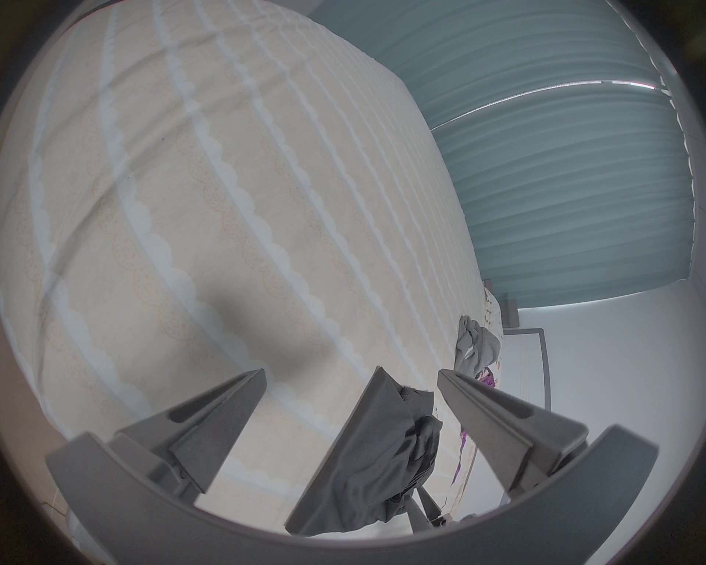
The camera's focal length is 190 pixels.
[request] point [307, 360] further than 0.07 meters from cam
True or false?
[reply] True
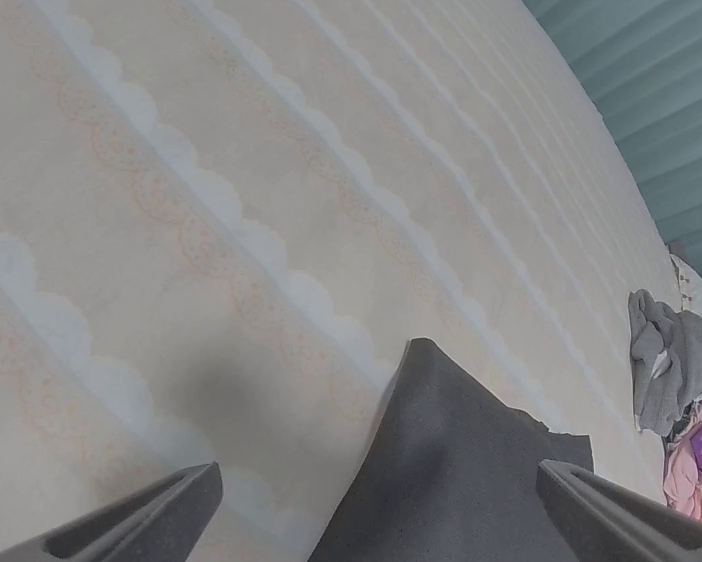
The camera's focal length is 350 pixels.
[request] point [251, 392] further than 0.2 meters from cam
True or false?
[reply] False
